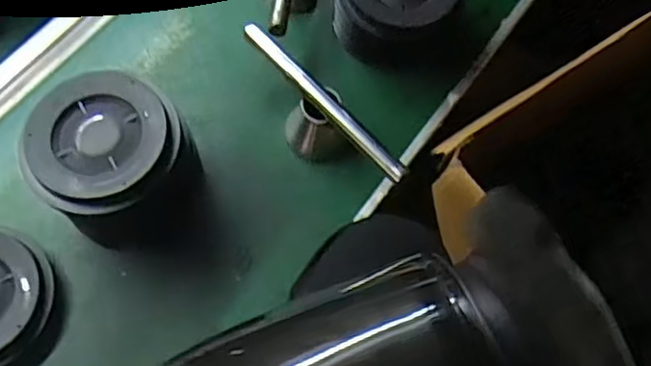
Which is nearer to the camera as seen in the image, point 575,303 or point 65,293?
point 575,303

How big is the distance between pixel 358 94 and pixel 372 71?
0.101 feet

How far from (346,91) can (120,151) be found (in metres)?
0.238

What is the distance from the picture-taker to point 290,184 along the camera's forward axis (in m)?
0.625

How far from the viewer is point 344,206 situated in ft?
2.024

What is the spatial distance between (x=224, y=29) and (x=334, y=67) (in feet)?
0.390

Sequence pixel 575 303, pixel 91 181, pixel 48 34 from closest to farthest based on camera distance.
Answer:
pixel 575 303, pixel 91 181, pixel 48 34

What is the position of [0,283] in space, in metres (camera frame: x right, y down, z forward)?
(-0.267, 0.083, 0.542)

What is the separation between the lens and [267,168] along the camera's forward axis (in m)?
0.630

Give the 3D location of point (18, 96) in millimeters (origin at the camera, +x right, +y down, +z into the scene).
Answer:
(-297, -84, 640)

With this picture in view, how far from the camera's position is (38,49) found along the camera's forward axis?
2.110ft

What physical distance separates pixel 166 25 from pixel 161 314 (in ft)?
0.956

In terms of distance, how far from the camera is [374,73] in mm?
662

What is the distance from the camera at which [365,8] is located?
0.616m

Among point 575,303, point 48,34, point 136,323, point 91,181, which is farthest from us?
point 48,34

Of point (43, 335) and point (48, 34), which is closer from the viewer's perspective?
point (43, 335)

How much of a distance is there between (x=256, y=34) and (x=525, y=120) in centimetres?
42.7

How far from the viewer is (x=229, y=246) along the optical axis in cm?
59.5

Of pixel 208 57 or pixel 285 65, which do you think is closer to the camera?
pixel 285 65

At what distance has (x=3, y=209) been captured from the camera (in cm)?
59.7

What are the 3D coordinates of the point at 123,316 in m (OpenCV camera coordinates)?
(-0.171, 0.113, 0.561)

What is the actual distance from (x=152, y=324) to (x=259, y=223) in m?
0.128

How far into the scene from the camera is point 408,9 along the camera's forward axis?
2.046 ft
